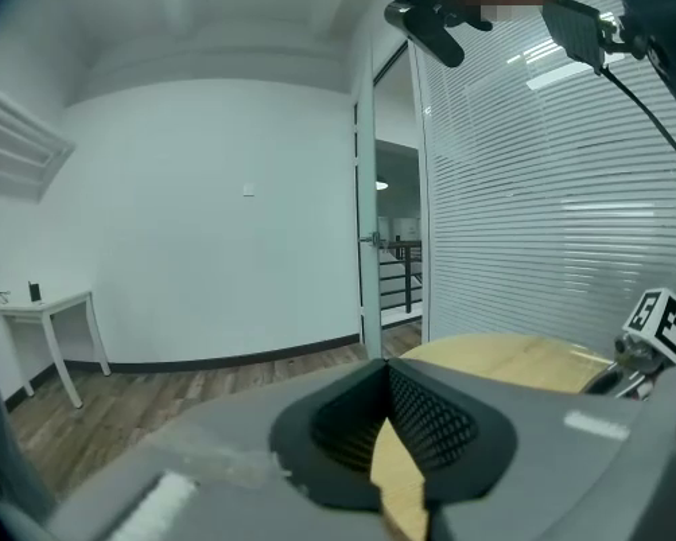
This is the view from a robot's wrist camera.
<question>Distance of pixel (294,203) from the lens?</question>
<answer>161 centimeters</answer>
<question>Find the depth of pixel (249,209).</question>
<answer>152 centimeters</answer>
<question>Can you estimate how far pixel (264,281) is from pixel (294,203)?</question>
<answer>67 centimeters</answer>
